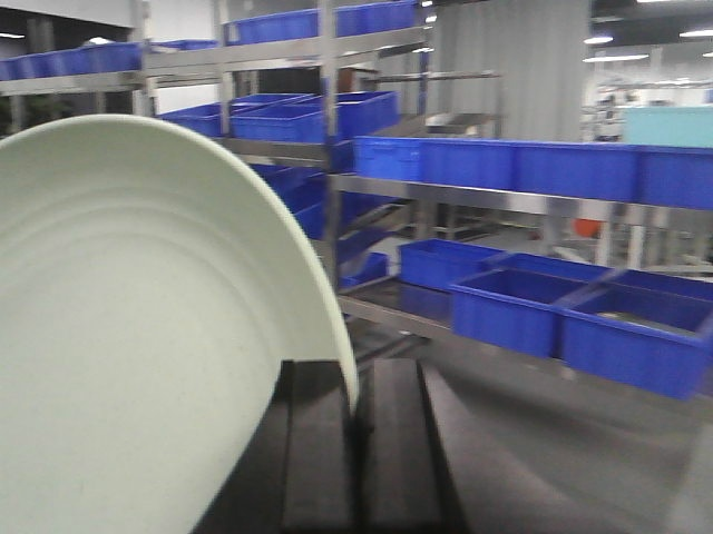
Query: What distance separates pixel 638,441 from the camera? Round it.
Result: Depth: 213 cm.
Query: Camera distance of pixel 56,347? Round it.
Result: Looks like 18 cm.
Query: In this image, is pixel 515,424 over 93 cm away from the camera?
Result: yes
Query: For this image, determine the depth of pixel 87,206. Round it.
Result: Somewhere near 18 cm.
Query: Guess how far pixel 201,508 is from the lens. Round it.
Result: Roughly 16 cm from the viewpoint.
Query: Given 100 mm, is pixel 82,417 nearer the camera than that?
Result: no
